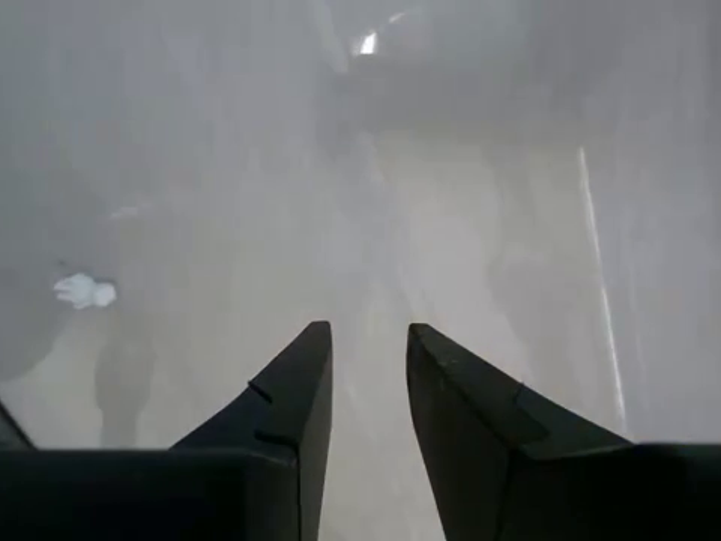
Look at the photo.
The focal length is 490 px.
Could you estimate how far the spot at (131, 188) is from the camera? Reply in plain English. Around 236 mm.
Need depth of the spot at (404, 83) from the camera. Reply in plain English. That's 194 mm.
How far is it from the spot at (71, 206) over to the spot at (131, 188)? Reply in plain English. roughly 40 mm
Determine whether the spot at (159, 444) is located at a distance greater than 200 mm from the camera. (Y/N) Y
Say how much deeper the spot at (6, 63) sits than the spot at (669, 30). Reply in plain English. My estimate is 45 mm.
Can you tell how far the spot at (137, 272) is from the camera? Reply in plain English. It's 259 mm away.
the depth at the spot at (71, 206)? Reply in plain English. Its depth is about 247 mm.
